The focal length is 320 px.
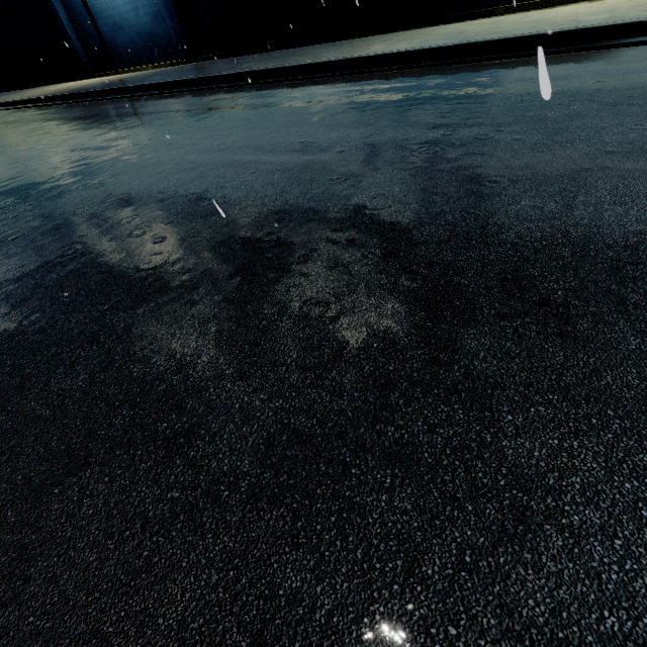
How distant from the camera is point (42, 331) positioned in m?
2.10

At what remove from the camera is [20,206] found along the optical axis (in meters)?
4.09

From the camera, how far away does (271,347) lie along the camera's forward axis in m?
1.69

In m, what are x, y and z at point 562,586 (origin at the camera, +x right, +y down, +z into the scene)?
(0.65, 0.72, 0.88)

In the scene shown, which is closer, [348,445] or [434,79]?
[348,445]

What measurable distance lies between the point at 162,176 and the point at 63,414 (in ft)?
11.6

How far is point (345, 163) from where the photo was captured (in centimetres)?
349

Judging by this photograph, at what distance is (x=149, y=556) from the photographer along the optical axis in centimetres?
108

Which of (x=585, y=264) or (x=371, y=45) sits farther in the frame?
(x=371, y=45)

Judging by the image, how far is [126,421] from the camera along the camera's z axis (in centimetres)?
149

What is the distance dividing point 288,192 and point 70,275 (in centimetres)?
198

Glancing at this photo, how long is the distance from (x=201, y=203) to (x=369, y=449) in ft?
9.82

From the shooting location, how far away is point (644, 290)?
1.59m

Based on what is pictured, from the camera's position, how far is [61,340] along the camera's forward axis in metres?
2.00

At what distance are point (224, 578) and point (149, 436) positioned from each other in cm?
68

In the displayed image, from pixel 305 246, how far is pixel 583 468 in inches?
76.5

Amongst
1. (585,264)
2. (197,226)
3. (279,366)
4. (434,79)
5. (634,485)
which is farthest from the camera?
(434,79)

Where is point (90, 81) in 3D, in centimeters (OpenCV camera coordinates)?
(-1266, -1316, 1758)

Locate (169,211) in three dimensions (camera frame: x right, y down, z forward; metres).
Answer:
(-1.54, -1.12, 3.24)

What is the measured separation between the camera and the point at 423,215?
2.44m

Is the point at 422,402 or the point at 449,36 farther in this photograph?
the point at 449,36

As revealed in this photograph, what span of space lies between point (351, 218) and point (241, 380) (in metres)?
1.62

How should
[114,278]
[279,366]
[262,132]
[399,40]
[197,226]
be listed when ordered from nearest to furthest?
[279,366]
[114,278]
[197,226]
[262,132]
[399,40]
